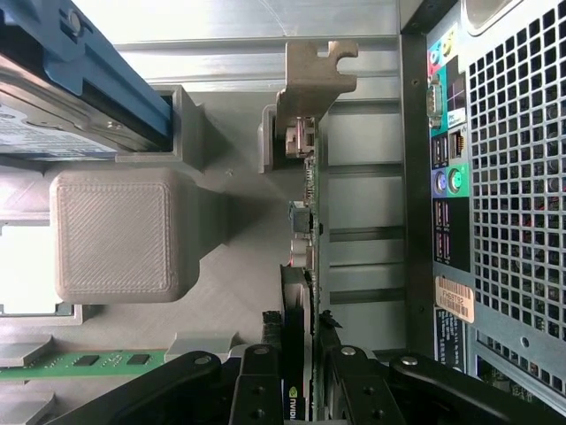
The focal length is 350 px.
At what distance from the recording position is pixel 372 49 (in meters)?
0.218

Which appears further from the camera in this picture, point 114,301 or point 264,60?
point 264,60

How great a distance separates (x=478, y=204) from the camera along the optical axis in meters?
0.162

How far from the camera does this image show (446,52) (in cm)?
18.0

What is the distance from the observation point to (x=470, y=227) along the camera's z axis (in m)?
0.166

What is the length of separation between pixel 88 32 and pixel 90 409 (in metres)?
0.095

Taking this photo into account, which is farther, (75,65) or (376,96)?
(376,96)

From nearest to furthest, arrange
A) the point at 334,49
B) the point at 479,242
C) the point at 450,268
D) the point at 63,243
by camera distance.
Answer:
1. the point at 63,243
2. the point at 334,49
3. the point at 479,242
4. the point at 450,268

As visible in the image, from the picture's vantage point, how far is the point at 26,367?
0.188 m

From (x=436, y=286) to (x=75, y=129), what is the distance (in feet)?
0.640

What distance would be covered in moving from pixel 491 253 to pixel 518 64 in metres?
0.077

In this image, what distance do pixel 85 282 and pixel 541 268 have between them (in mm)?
145

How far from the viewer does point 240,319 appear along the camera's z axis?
21.5 cm

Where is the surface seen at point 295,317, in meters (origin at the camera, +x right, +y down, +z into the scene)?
(0.005, 0.039, 0.135)

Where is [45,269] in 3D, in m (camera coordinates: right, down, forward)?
(-0.133, 0.030, 0.193)

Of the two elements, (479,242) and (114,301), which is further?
(479,242)

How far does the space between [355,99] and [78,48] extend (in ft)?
0.545

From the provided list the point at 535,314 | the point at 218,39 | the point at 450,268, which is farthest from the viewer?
the point at 218,39

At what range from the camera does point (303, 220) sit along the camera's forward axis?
0.487ft

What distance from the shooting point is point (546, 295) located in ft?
0.401

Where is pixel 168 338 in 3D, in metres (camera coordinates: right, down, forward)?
(-0.070, 0.075, 0.213)

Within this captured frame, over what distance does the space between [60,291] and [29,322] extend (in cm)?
16.5

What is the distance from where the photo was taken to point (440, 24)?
18.5 cm
